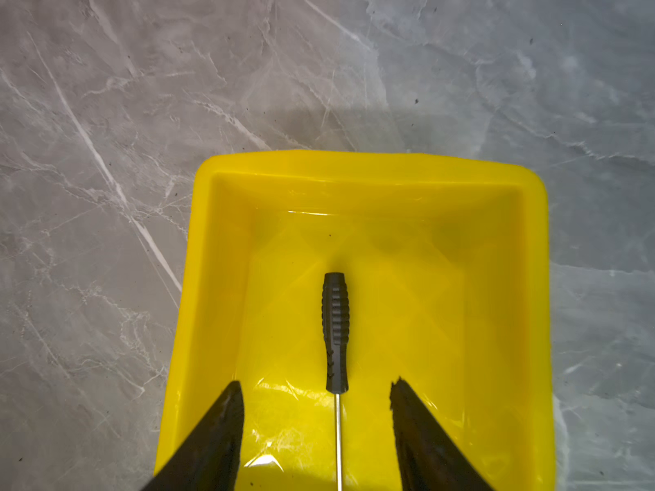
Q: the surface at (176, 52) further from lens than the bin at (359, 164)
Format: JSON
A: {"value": true}
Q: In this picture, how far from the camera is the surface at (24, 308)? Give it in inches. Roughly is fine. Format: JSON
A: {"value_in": 9}
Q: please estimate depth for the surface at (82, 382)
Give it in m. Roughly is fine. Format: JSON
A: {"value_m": 0.22}
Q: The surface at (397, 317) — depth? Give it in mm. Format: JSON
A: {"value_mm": 200}
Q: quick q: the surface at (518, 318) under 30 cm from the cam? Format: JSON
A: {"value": true}
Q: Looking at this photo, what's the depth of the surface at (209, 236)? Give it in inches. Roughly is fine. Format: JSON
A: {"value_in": 6}
